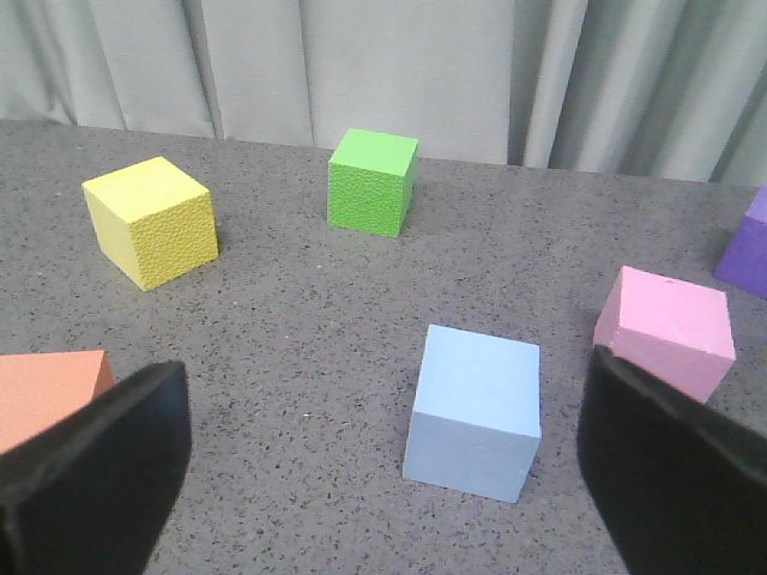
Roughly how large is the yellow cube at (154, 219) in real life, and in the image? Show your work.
Real size ≈ 8.6 cm
Opposite edges: (136, 164), (174, 277)
Size in pixels = √((174 − 136)² + (277 − 164)²) = 119 px
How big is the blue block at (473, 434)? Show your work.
Real size ≈ 8.2 cm
Opposite edges: (463, 490), (493, 337)
Size in pixels = √((493 − 463)² + (490 − 337)²) = 156 px
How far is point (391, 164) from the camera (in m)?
0.455
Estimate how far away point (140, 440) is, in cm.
8.3
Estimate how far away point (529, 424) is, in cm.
28.1
